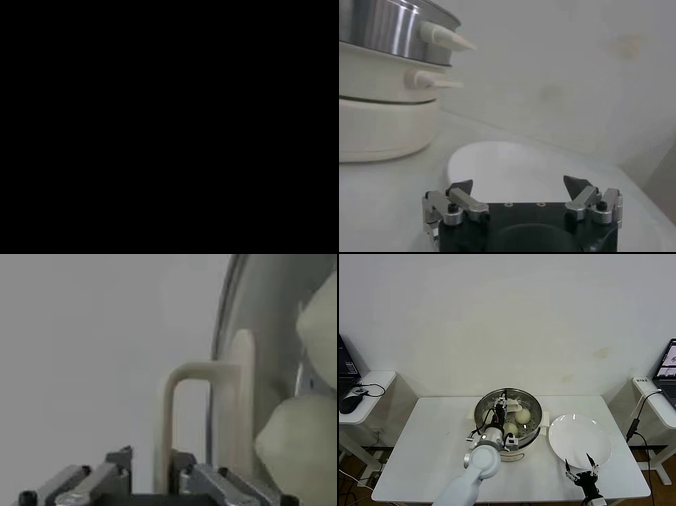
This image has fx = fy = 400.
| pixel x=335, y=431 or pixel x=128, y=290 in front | pixel x=335, y=431 |
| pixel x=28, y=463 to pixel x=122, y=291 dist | 0.243 m |
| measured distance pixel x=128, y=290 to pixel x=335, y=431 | 0.299 m |
